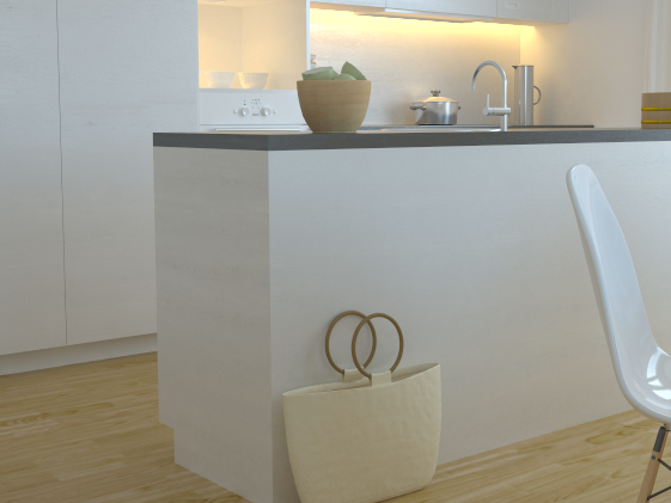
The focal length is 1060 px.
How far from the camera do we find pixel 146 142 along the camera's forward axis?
438cm

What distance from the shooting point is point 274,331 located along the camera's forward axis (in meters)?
2.66

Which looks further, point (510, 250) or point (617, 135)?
point (617, 135)

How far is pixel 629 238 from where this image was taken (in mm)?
3481

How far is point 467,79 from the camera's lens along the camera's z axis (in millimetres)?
6220

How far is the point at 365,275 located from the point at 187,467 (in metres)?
0.78

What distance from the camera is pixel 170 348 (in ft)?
10.1

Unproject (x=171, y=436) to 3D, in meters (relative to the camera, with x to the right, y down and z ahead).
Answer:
(-0.51, 0.58, 3.37)

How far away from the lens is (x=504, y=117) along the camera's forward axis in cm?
315

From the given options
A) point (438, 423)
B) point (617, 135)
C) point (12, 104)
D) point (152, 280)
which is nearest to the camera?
point (438, 423)

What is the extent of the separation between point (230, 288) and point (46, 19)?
182 centimetres

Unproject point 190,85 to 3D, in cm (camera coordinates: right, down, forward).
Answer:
(-61, -70, 447)

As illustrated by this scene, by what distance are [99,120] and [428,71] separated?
7.77ft

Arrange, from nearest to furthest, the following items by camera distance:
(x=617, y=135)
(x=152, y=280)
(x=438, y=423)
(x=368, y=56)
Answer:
(x=438, y=423)
(x=617, y=135)
(x=152, y=280)
(x=368, y=56)

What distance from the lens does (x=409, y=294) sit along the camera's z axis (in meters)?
2.92

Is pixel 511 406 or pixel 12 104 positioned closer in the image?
pixel 511 406

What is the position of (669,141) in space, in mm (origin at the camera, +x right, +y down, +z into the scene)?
(1147, -378, 3567)

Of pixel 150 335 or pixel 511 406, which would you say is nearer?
pixel 511 406

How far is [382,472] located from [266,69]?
2821 mm

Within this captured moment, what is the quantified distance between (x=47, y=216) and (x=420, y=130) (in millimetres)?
1685

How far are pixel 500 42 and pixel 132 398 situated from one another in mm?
3545

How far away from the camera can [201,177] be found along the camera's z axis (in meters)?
2.87

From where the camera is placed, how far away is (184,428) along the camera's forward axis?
3.05 m
